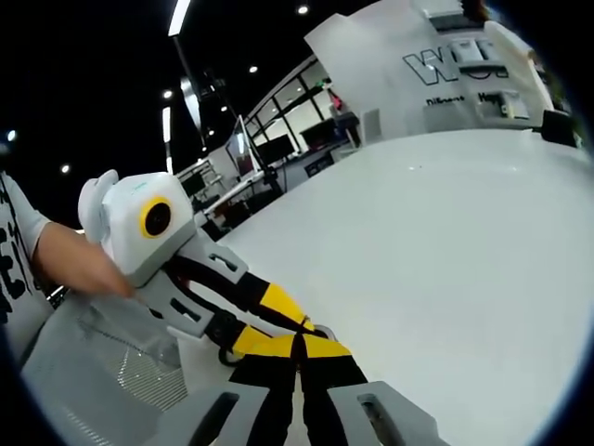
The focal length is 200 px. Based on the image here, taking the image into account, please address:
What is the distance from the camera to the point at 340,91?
201.8cm

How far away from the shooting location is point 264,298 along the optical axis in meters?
0.141

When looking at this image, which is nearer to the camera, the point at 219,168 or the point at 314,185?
the point at 314,185

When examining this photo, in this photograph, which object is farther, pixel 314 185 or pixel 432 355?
pixel 314 185

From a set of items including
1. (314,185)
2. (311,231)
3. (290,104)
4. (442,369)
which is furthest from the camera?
(290,104)

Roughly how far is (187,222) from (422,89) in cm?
248.5

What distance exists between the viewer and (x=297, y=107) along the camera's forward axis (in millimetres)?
3267

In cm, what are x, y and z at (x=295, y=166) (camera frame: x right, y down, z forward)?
(-3.7, -76.0, 202.0)

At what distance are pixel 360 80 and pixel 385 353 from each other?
268.6 centimetres

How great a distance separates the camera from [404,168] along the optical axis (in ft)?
1.419

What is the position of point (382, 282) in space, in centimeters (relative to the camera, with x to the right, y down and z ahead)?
(8.2, 4.4, 17.7)

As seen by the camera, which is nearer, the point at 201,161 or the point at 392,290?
the point at 392,290

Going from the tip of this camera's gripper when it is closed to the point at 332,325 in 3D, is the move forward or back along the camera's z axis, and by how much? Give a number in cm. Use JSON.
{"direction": "forward", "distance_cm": 3.5}

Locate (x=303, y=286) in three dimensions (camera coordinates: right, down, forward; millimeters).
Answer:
(5, 58, 228)

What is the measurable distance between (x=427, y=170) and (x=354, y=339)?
406 millimetres

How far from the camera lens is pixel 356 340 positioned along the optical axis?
0.137 meters

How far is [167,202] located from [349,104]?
2.669 meters

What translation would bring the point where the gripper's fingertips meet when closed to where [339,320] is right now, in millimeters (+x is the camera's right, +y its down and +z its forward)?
(32, 12, 38)

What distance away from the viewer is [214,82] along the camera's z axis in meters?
0.600

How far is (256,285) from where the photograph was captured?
0.483 ft

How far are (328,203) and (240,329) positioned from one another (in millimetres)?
360

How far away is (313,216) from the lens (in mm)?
410

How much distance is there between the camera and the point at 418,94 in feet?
4.715

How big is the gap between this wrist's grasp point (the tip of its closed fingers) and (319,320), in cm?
5.2

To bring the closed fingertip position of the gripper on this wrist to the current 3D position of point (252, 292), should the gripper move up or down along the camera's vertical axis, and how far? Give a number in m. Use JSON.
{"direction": "up", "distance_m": 0.020}

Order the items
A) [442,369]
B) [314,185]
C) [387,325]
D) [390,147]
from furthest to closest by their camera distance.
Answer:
[390,147] > [314,185] > [387,325] > [442,369]

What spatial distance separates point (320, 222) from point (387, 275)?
20.1cm
